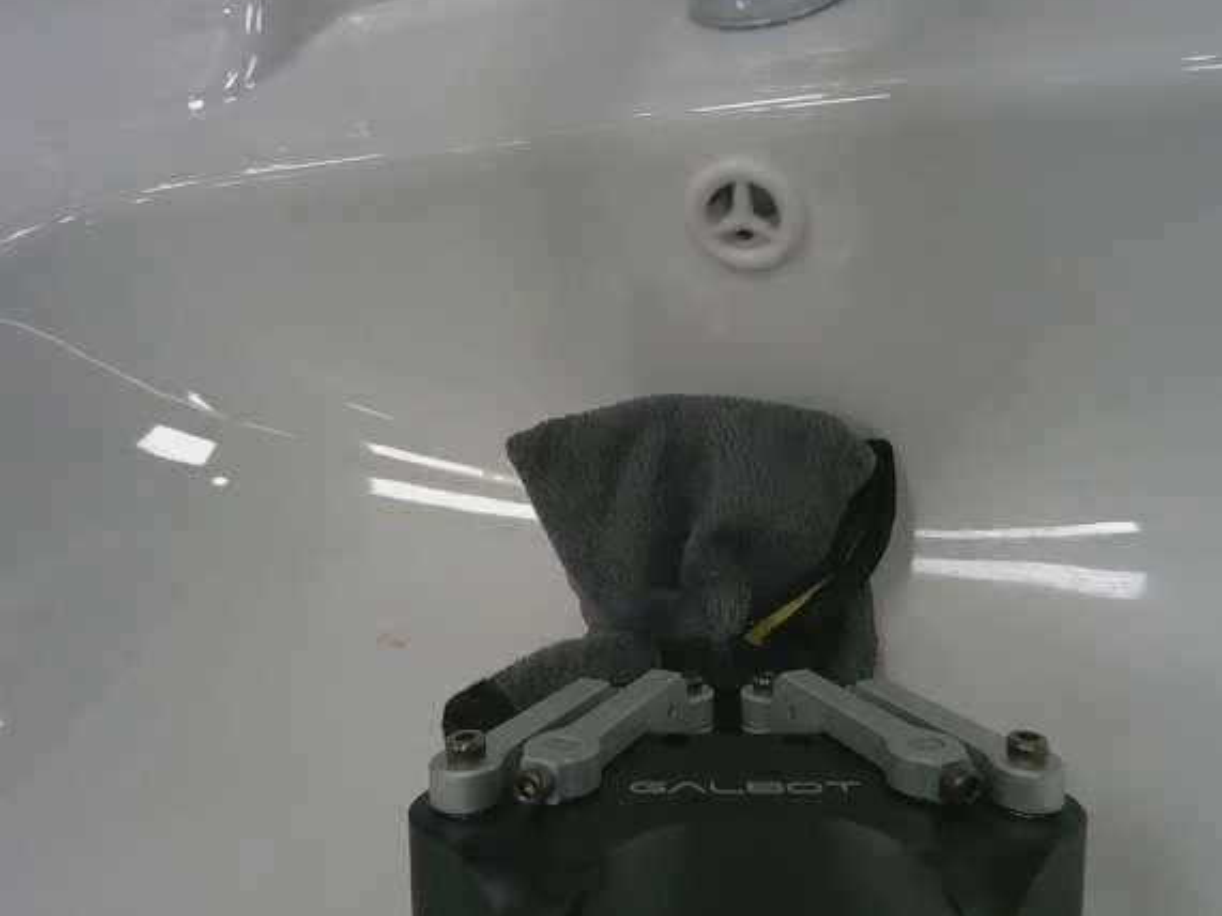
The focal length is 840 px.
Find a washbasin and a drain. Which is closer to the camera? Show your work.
Washbasin: pixel (1062, 178), depth ~ 17.6 cm
Drain: pixel (743, 206), depth ~ 20.5 cm
Compare the depths: 17.6 < 20.5
Closer to the camera: washbasin
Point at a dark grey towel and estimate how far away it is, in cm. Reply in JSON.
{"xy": [681, 506], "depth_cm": 20.4}
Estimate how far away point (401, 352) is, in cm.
26.7
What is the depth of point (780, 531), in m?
0.20
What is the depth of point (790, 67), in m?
0.20
